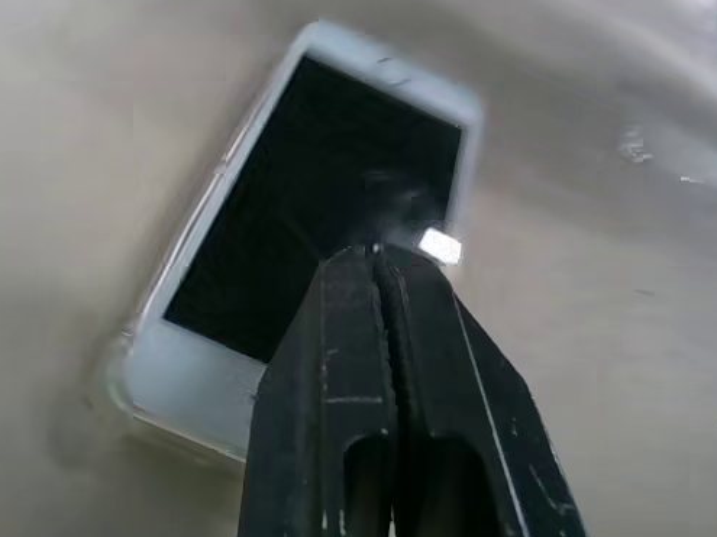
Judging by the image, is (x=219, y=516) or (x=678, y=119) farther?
(x=678, y=119)

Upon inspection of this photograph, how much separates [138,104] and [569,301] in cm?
11.8

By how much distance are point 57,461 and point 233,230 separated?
0.173ft

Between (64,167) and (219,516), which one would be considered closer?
(219,516)

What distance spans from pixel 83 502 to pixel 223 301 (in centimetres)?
4.1

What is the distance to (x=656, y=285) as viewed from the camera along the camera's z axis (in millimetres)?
168

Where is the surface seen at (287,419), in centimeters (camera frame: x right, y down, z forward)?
(-0.8, 1.6, 6.1)

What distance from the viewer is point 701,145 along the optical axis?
226 mm

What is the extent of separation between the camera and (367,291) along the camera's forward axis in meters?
0.077

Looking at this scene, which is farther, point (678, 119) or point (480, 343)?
point (678, 119)

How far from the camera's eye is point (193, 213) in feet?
0.388

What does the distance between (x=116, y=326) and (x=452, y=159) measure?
9.4 cm

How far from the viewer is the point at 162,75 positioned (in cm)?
13.9

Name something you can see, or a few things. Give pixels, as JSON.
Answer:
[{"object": "clear plastic phone case", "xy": [128, 394]}]

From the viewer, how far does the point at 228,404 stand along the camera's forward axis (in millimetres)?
100

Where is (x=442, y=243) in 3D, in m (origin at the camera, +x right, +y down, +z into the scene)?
(0.020, -0.006, 0.138)

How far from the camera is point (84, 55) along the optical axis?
0.439ft

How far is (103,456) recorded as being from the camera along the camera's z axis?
0.301 feet
